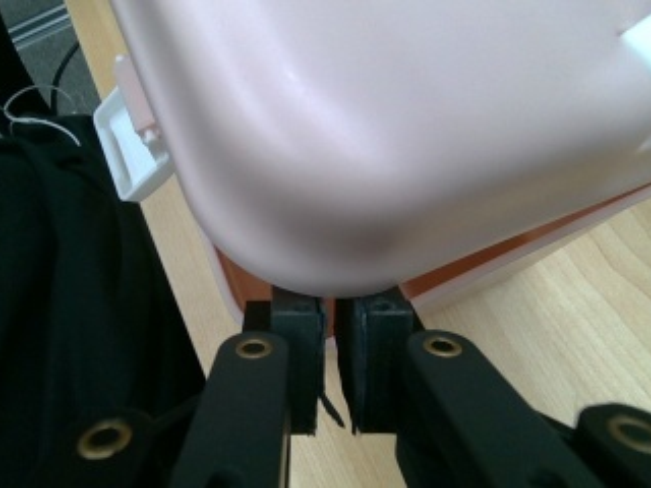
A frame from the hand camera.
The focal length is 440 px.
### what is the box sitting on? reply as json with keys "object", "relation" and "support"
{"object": "box", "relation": "on", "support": "wooden table"}

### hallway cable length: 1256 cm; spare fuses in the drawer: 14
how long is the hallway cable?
1256 cm

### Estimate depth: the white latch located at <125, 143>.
18.0 centimetres.

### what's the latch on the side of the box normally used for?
holding the lid shut

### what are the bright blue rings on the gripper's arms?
the rings are brass-coloured, not blue

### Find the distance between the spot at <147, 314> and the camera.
24.3 centimetres.

